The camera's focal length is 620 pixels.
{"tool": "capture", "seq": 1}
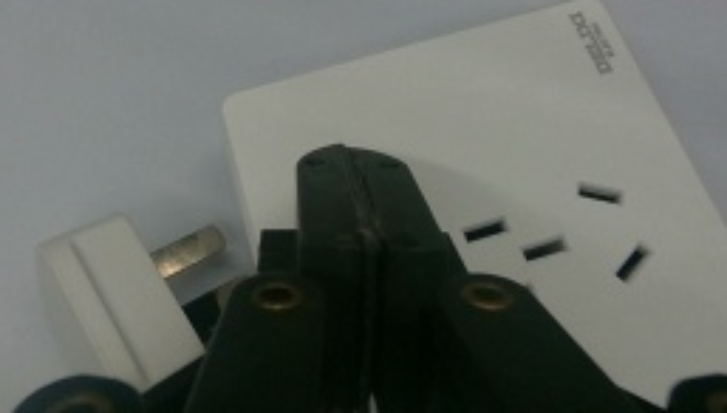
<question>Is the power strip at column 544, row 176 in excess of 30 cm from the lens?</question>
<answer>No</answer>
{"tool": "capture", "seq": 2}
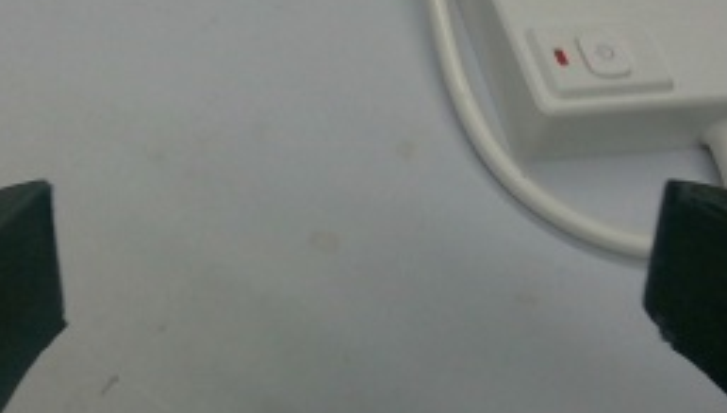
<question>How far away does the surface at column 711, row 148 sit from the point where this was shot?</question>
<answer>20.8 cm</answer>
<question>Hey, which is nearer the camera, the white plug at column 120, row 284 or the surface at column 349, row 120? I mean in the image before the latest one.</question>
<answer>The white plug at column 120, row 284</answer>
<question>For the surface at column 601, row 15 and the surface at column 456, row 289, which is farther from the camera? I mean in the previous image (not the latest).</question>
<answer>The surface at column 601, row 15</answer>
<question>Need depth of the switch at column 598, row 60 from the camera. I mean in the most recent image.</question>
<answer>19.3 cm</answer>
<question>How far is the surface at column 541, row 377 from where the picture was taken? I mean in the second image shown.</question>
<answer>16.8 cm</answer>
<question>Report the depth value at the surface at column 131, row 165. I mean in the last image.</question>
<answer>18.8 cm</answer>
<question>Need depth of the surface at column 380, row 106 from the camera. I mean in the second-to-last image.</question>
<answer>12.2 cm</answer>
